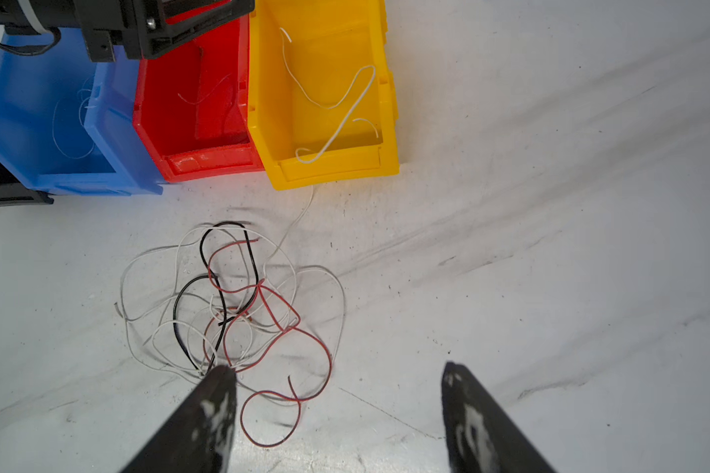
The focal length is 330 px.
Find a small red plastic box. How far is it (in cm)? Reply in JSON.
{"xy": [194, 84], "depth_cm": 39.8}
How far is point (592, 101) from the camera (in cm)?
29.2
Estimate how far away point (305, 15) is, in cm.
34.1
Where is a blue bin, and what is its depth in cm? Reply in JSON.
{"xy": [55, 114], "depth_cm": 38.5}
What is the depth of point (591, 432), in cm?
24.3
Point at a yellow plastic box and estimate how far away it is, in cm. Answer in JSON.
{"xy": [323, 3], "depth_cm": 32.9}
